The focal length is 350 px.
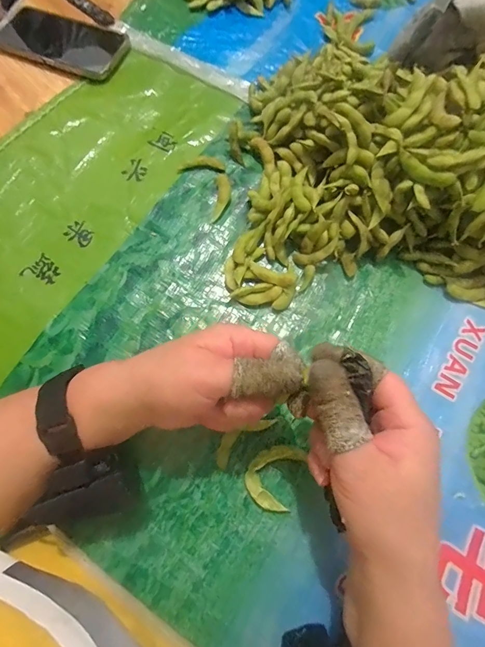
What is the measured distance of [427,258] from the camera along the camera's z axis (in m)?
0.342

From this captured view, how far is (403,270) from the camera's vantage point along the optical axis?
349mm

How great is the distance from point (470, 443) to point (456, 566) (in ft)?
0.303

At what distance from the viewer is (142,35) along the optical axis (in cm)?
44.5

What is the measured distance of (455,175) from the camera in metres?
0.284

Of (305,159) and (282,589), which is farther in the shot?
(305,159)

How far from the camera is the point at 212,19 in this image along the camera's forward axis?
1.512 feet

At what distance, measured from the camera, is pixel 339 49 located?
420mm

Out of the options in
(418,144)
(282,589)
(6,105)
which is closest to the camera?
(282,589)

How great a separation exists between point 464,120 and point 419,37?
12.2 centimetres

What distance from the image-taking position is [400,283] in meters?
0.344

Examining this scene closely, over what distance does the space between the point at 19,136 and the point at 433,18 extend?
1.435 feet

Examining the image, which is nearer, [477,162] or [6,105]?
[477,162]

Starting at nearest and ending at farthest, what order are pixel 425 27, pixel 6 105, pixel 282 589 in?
1. pixel 282 589
2. pixel 425 27
3. pixel 6 105

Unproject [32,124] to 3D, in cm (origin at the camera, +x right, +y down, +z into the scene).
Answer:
(-23.7, -22.4, 39.8)

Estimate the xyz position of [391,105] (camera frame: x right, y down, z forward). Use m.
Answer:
(0.131, -0.191, 0.310)

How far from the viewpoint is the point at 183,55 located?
0.440 m

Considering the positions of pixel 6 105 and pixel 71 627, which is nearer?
pixel 71 627

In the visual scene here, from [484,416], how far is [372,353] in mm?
104

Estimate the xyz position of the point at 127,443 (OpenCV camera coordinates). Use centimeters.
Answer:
(-9.4, 9.8, 28.9)

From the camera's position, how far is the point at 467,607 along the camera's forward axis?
256mm

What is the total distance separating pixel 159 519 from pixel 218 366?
6.05 inches

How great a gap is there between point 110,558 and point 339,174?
38.1cm
